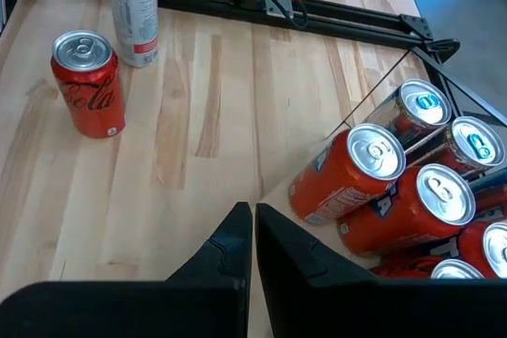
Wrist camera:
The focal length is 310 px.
- the red cola can at (84, 64) aperture needed: 0.061 meters
- nearest pick (the white can at (134, 24), the red cola can at (84, 64)): the red cola can
- max dimension of the red cola can at (84, 64): 0.125 meters
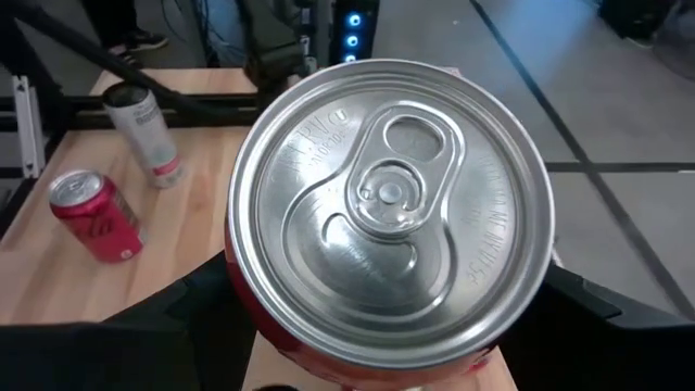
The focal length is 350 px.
- the white can at (131, 106) aperture needed: 0.049 meters
- nearest pick (the white can at (131, 106), the silver-topped red can at (389, 227)): the silver-topped red can
- max dimension of the white can at (131, 106): 0.155 meters
